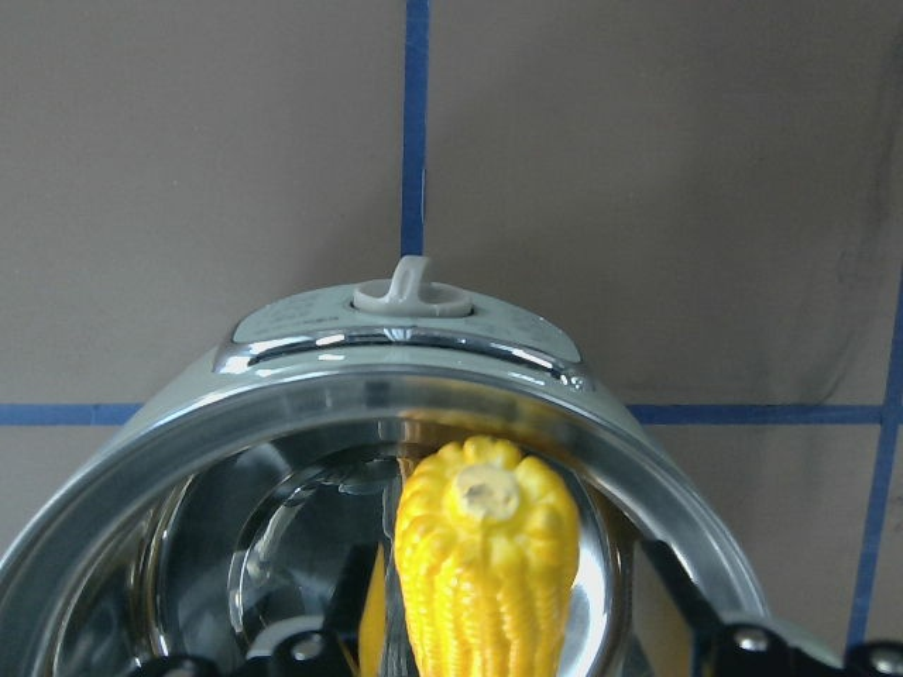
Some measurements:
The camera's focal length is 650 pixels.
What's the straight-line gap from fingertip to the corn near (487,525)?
1.3 cm.
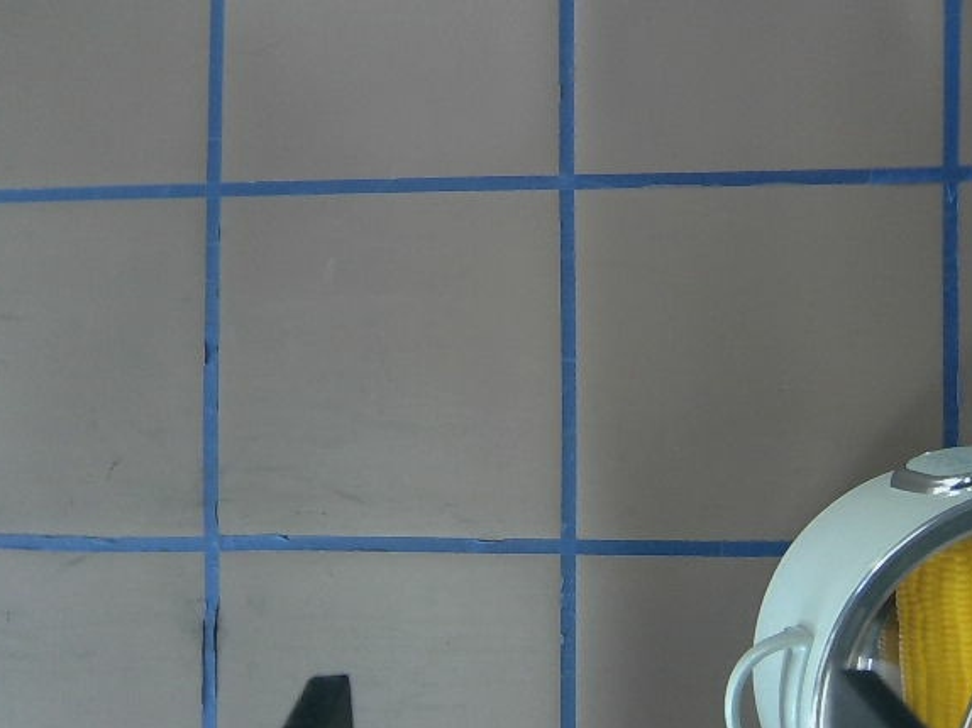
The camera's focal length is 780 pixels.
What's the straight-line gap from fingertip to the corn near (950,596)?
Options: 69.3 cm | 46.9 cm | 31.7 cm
31.7 cm
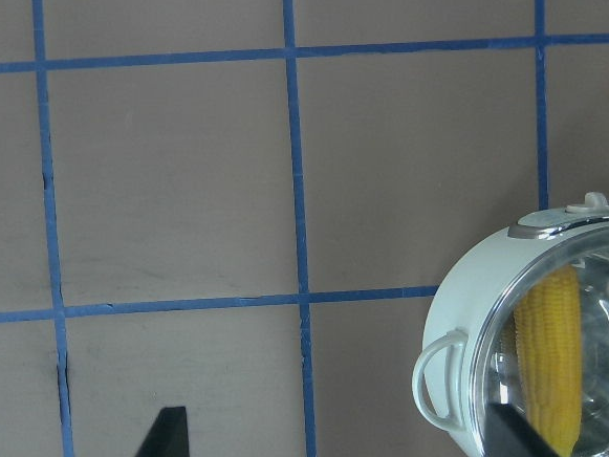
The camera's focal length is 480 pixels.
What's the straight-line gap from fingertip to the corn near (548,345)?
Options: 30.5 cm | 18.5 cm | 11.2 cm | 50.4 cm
30.5 cm
